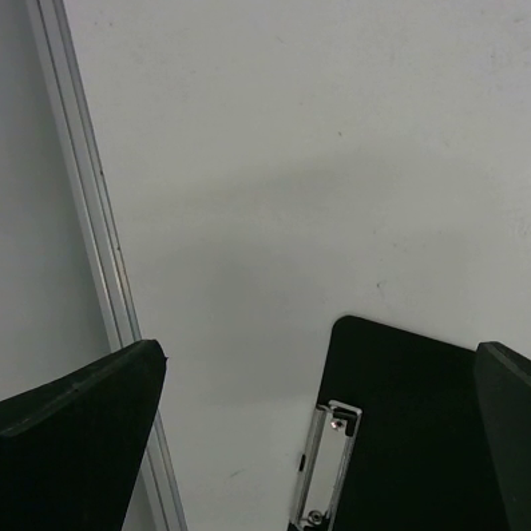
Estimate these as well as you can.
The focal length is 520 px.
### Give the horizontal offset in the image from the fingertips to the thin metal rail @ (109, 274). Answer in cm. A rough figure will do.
left: 17 cm

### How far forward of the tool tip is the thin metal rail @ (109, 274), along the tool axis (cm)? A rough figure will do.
18 cm

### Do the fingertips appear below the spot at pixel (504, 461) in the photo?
no

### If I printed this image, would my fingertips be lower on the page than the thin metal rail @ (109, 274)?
yes

